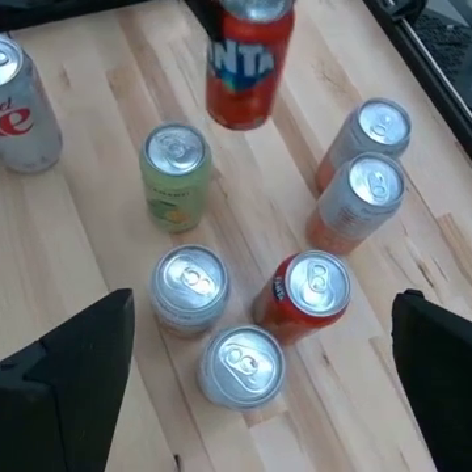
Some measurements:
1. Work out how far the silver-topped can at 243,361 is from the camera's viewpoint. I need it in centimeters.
Approximately 31.2cm
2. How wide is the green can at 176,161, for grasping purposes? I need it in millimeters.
Approximately 59mm
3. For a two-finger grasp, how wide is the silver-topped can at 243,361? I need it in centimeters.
Approximately 6.3cm
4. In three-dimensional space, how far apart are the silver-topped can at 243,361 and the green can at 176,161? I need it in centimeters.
Approximately 17.6cm
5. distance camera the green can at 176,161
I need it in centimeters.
Approximately 36.7cm
